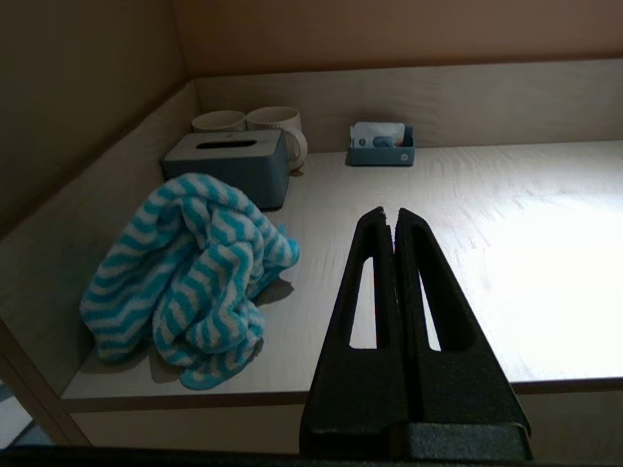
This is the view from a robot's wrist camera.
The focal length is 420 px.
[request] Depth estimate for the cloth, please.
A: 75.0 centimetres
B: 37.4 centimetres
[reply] B
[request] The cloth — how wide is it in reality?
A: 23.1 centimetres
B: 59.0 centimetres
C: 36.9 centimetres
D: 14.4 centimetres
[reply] D
